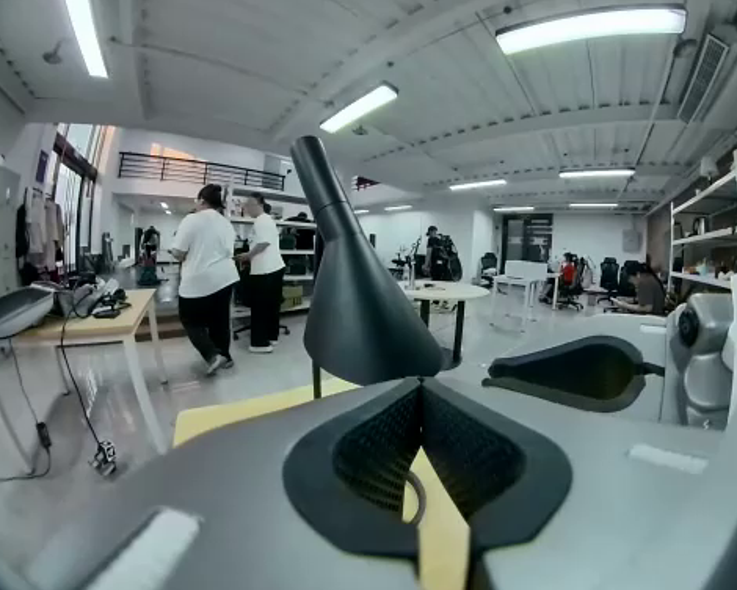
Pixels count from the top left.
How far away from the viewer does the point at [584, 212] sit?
183.8 inches.

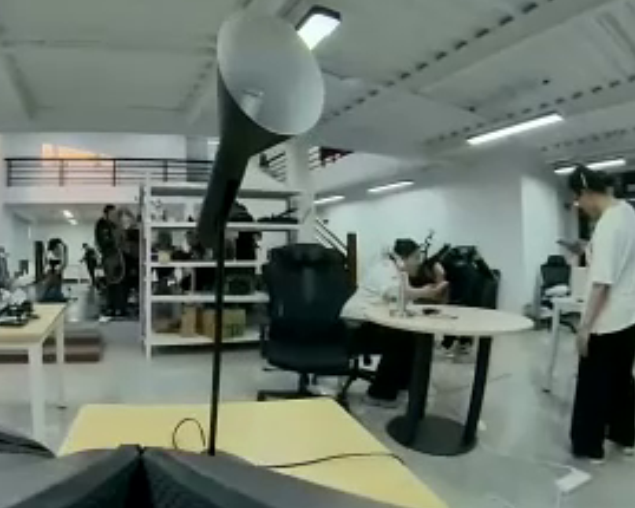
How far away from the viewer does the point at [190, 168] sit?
244.3 inches.

